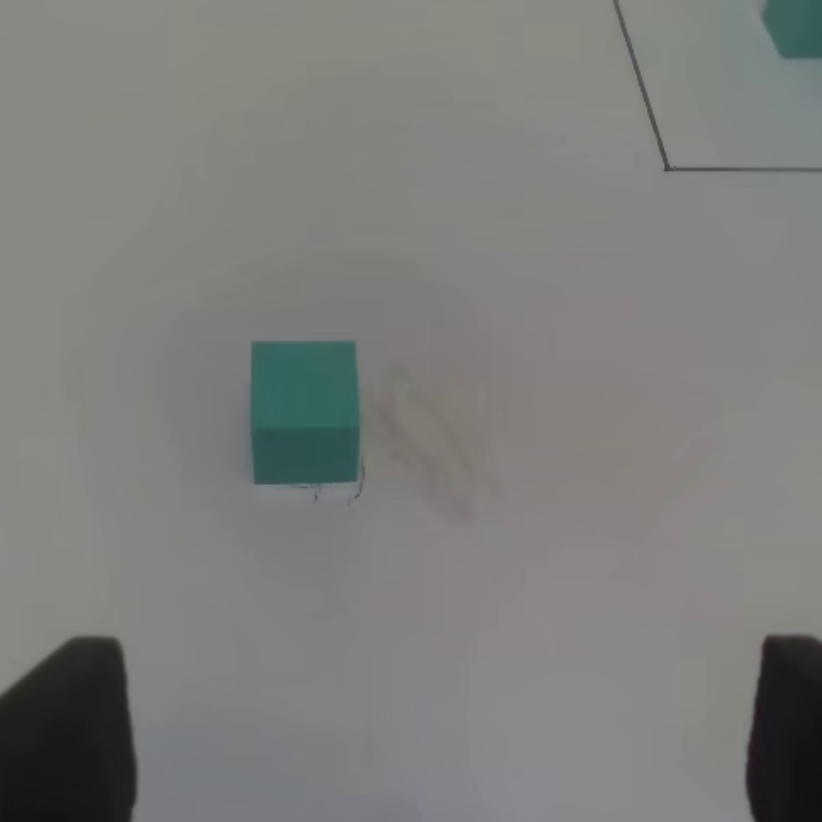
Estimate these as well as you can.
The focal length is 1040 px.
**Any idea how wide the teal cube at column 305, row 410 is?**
around 0.039 m

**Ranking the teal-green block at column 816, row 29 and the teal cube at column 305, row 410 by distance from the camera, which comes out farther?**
the teal-green block

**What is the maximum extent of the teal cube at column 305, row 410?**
around 0.056 m

